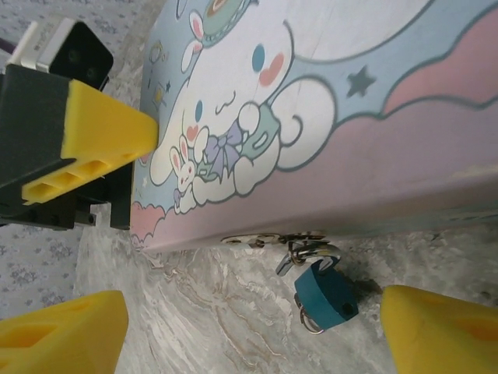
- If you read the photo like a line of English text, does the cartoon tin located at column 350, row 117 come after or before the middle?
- after
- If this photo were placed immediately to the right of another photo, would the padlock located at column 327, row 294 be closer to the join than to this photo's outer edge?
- no
